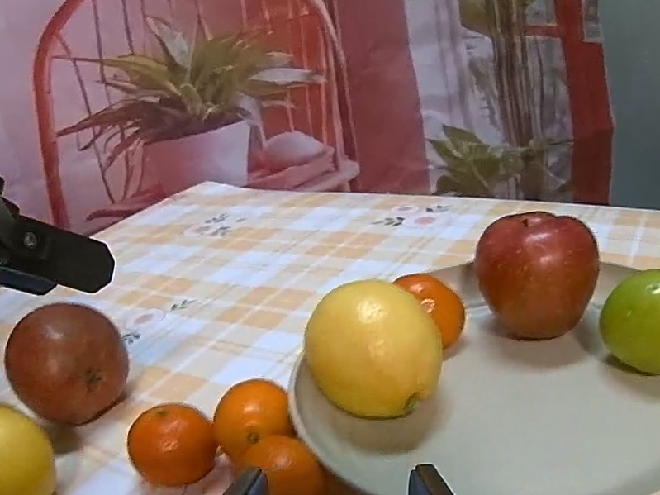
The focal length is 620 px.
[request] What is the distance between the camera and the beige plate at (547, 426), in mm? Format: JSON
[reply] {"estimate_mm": 237}
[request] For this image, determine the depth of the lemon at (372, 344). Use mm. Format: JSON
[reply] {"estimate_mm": 238}
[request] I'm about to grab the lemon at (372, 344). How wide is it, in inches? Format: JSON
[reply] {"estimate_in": 2.2}
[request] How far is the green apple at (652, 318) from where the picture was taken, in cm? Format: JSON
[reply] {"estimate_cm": 23.1}
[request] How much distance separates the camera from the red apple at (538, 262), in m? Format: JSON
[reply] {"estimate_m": 0.258}
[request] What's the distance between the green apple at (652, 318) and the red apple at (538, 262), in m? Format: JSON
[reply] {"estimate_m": 0.056}
